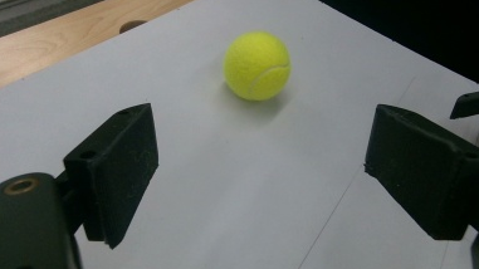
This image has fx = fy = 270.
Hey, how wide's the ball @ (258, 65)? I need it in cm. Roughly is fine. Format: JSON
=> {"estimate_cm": 6}
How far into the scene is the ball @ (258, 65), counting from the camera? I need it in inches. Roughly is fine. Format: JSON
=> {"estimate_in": 10}
